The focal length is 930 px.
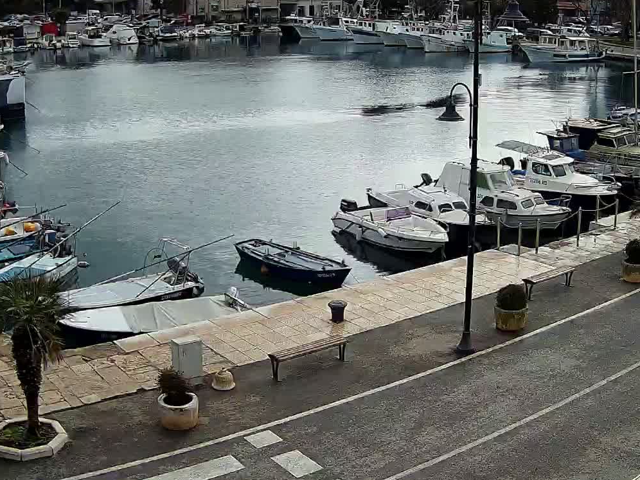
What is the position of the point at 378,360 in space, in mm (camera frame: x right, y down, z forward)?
(1182, 2413, 18823)

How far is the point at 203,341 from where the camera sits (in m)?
19.7

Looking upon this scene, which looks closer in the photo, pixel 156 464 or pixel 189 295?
pixel 156 464

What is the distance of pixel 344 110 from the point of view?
250 ft

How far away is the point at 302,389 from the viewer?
17.3 meters

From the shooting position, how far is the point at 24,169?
173 feet

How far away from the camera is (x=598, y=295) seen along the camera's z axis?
75.4ft

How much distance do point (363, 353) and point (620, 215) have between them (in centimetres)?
1588

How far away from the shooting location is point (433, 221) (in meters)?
34.6

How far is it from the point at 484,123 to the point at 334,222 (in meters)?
35.3

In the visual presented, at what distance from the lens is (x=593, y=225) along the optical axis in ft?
99.6

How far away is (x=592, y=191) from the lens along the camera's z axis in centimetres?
3811

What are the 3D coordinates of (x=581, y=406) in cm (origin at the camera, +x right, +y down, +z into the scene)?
(461, 293, 1659)

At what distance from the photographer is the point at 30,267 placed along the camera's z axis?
94.5ft

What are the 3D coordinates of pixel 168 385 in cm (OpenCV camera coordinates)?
(-251, 240, 1542)

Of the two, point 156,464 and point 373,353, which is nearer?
point 156,464

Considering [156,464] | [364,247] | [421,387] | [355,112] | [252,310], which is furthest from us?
[355,112]

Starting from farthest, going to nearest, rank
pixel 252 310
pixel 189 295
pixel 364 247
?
pixel 364 247 → pixel 189 295 → pixel 252 310

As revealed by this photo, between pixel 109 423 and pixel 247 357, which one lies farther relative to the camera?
pixel 247 357

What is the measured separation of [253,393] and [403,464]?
12.2ft

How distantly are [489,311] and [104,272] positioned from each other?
16.4 meters

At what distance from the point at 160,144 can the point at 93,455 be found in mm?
47204

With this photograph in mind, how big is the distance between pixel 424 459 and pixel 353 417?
6.26ft
